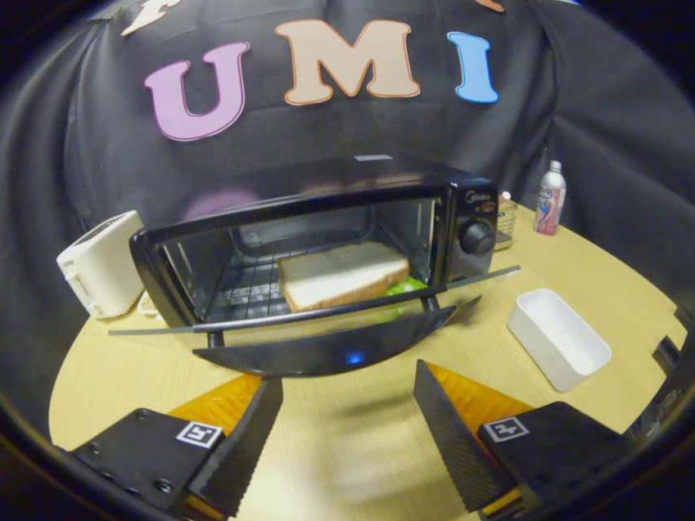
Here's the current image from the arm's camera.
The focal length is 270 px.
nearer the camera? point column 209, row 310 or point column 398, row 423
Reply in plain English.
I'd say point column 398, row 423.
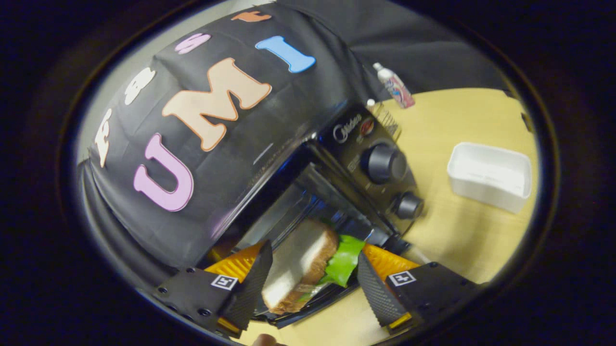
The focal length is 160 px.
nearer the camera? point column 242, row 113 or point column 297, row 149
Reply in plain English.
I'd say point column 297, row 149.
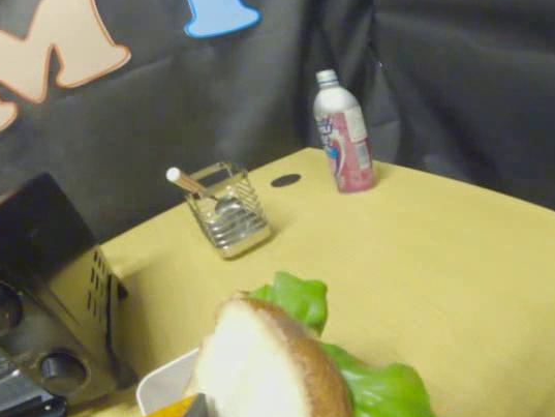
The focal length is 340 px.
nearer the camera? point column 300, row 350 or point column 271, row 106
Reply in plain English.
I'd say point column 300, row 350.
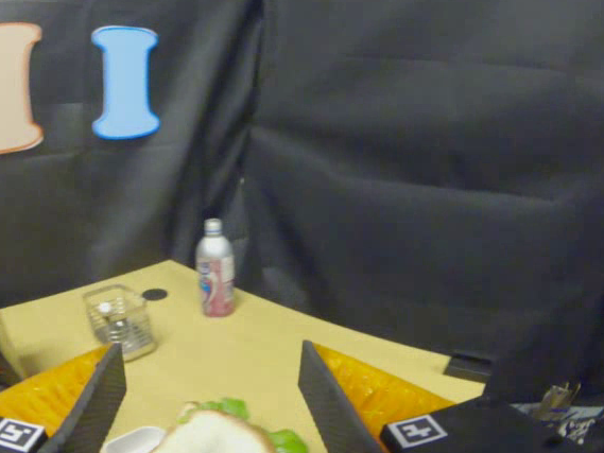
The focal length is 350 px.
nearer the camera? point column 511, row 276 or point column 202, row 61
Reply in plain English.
I'd say point column 511, row 276.
